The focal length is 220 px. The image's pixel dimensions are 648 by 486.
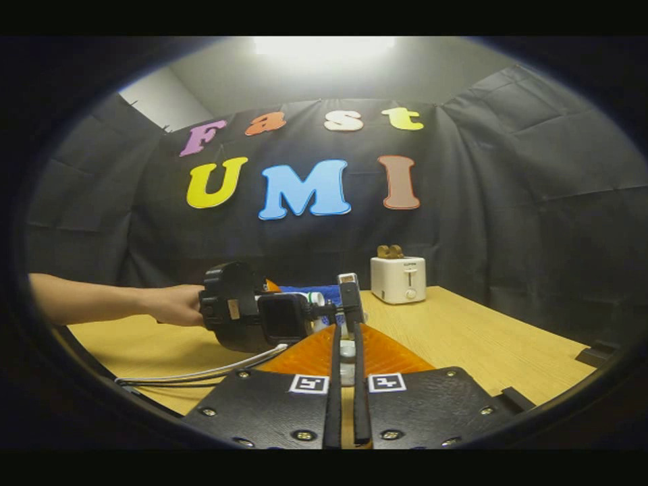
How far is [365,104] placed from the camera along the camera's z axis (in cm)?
86.8

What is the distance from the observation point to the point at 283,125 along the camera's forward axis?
916 millimetres

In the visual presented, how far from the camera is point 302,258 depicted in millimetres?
814

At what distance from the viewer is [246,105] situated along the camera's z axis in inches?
53.25

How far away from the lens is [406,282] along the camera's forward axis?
0.54 metres

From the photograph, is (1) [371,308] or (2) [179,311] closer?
(2) [179,311]

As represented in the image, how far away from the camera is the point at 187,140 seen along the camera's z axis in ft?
3.16

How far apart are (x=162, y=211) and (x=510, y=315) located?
150.7cm

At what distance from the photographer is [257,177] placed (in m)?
0.87

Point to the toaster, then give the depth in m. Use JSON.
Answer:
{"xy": [398, 279], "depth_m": 0.546}

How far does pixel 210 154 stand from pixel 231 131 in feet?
0.63

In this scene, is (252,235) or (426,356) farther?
(252,235)

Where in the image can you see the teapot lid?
(347, 351)

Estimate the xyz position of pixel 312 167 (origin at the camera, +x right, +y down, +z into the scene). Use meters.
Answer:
(-0.048, -0.355, 0.830)

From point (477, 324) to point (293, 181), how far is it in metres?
0.82

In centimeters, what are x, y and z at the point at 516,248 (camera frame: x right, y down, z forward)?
(61.1, 1.2, 47.3)

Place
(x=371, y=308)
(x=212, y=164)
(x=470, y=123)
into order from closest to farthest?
(x=371, y=308) → (x=470, y=123) → (x=212, y=164)

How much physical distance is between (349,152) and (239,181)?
50.2 cm

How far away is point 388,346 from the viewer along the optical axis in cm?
10.4
